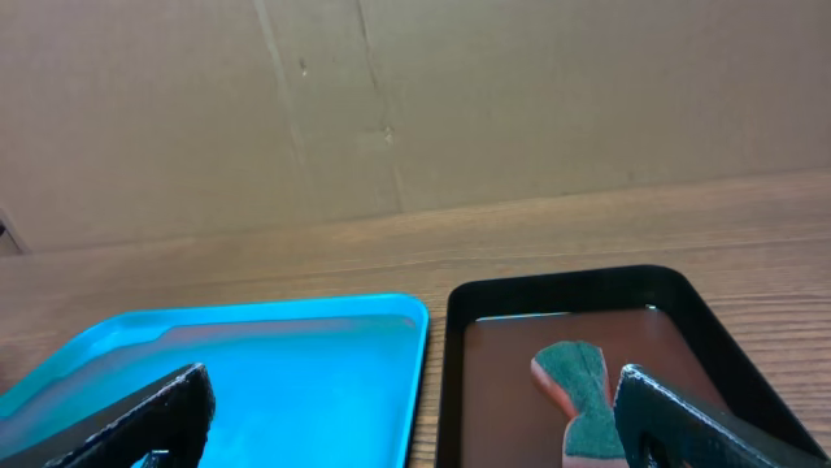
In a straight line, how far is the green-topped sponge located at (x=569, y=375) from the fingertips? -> Approx. 22.2 centimetres
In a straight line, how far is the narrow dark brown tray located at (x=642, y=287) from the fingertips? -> Approx. 31.9 centimetres
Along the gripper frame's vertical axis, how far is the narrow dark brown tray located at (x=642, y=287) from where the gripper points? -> Down by 11.6 centimetres
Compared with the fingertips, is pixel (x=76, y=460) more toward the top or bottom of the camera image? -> Bottom
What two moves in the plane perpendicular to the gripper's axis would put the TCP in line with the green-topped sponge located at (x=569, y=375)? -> Right by 10.5 centimetres and down by 13.2 centimetres
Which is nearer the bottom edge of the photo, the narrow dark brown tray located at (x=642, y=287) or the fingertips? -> The fingertips
